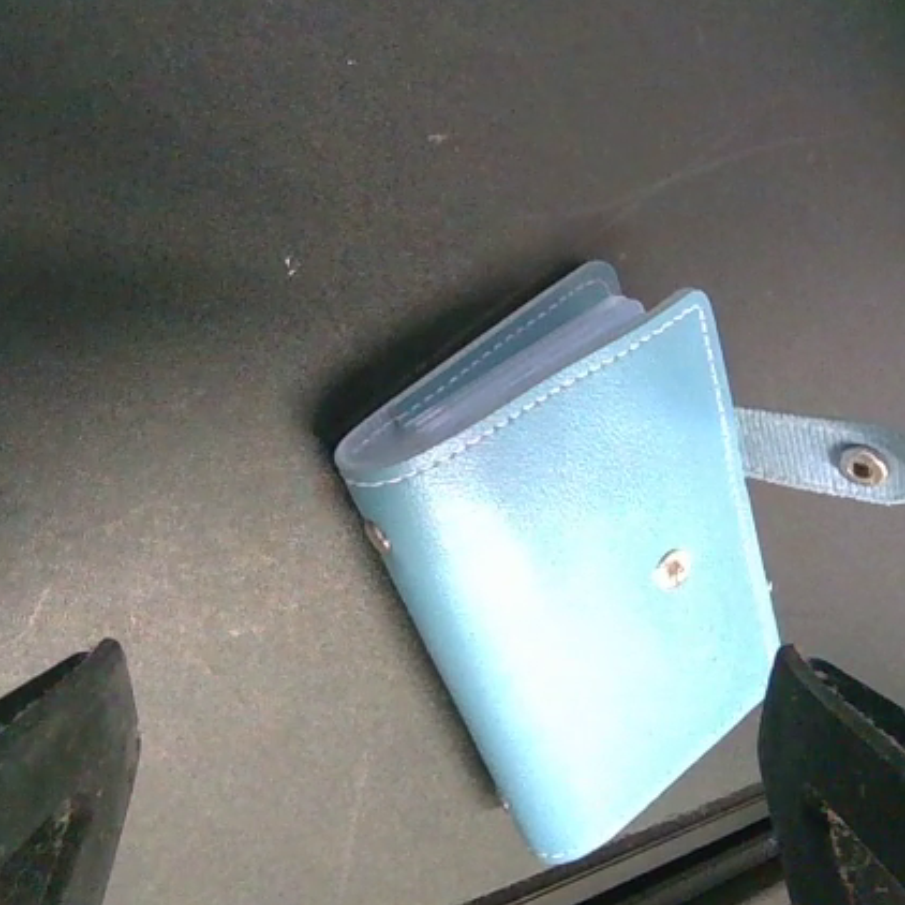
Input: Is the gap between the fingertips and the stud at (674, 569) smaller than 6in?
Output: Yes
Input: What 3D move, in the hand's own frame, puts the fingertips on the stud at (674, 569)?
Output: 1.8in to the right / 1.3in down / 2.7in forward
